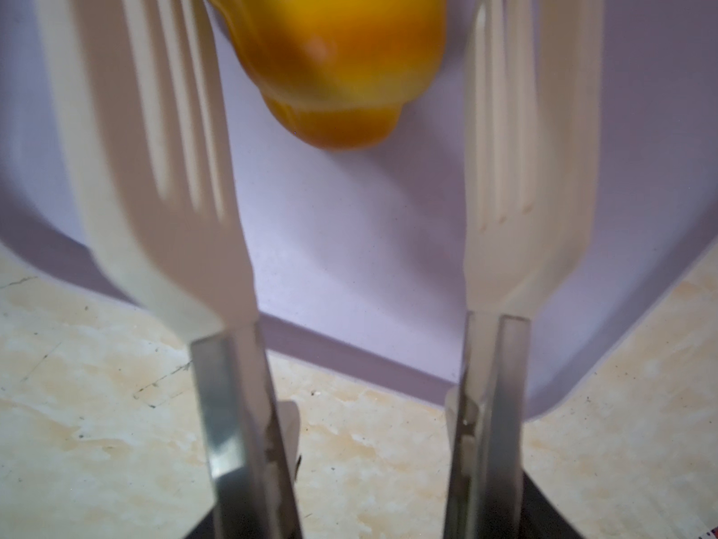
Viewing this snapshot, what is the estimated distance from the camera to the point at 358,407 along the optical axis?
174 millimetres

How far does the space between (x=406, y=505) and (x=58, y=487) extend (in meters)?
0.21

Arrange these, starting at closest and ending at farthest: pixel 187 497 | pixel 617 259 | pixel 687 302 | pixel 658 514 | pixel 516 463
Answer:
pixel 516 463 → pixel 617 259 → pixel 687 302 → pixel 187 497 → pixel 658 514

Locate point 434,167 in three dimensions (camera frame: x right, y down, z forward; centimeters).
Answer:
(3.0, -3.7, 11.5)

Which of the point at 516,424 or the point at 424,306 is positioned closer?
the point at 516,424

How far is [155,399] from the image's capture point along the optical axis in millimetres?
161

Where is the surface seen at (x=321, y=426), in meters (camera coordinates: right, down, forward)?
(-0.021, 0.085, 0.179)

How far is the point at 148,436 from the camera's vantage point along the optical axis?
0.17m

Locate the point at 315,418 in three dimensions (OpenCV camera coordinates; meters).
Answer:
(-0.024, 0.079, 0.176)

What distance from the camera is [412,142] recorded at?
4.34 inches

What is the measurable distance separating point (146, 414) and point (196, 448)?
1.33 inches

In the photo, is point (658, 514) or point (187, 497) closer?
point (187, 497)

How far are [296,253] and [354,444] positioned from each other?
126mm

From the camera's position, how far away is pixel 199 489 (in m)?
0.20

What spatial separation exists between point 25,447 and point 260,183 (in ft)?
0.61

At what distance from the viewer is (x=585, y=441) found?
20.8cm

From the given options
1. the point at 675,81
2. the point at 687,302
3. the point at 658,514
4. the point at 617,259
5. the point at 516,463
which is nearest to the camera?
the point at 516,463

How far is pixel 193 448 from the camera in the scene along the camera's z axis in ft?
0.59

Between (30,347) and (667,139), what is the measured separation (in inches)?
11.16

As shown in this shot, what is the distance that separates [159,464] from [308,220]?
0.546 ft

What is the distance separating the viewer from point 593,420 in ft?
0.65

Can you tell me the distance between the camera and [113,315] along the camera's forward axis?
0.455 feet
